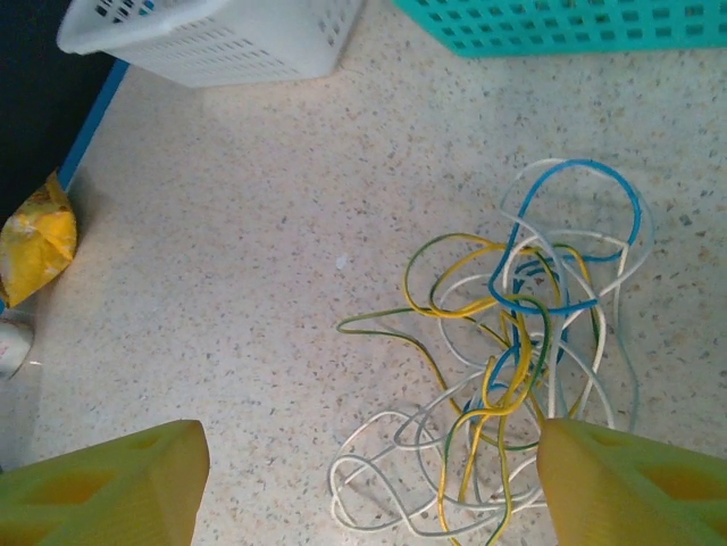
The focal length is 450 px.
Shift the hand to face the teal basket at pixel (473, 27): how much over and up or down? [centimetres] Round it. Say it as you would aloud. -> right five centimetres / up nine centimetres
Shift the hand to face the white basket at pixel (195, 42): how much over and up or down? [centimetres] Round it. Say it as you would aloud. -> left twelve centimetres / up eight centimetres
